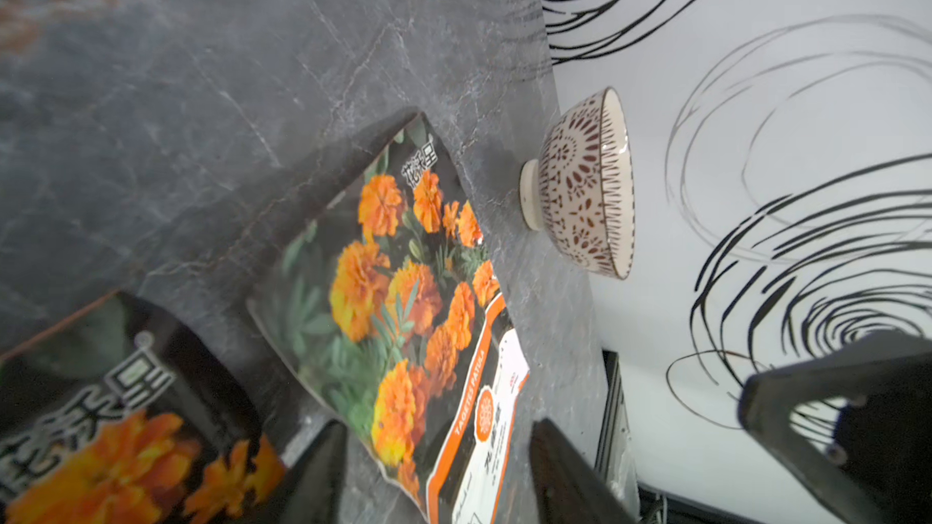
Calculate the tool-frame translation, excluding approach, that aligns the gripper with the brown-and-cream patterned bowl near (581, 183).
right by 3.1 inches and up by 1.1 inches

Give me the depth of the brown-and-cream patterned bowl.
about 7.3 inches

